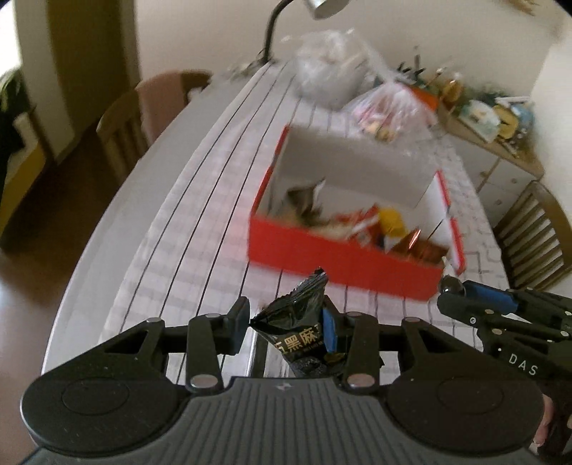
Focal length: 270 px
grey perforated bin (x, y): Can't see any grey perforated bin.
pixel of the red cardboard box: (340, 263)
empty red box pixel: No empty red box in this image.
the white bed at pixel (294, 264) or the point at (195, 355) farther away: White bed not visible.
